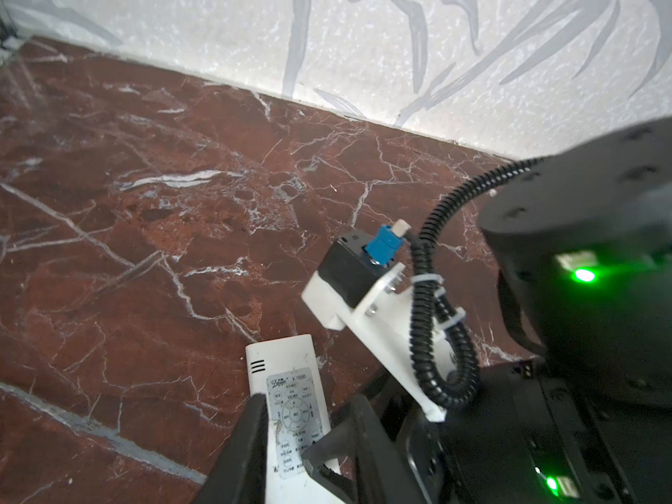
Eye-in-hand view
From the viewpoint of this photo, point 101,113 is 11.9 in away.
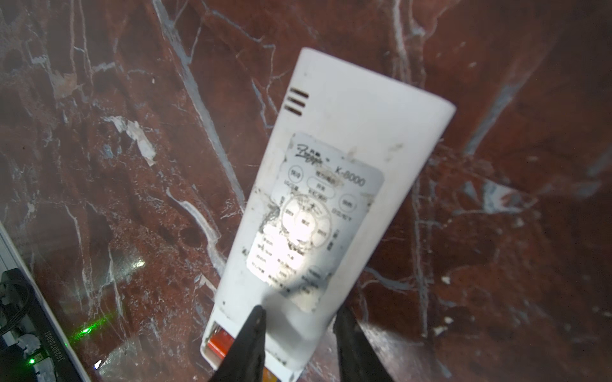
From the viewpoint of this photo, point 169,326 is 6.0 in away.
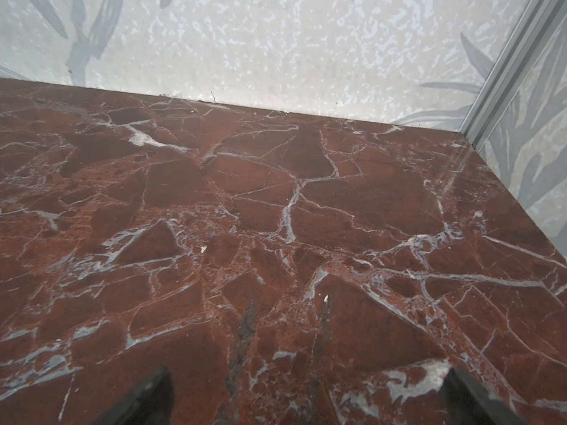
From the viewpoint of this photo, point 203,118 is 14.2 in away.
